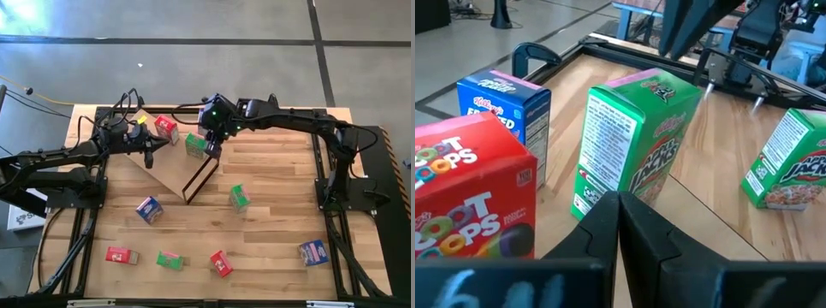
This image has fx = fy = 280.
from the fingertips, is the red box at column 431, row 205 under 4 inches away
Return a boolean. True
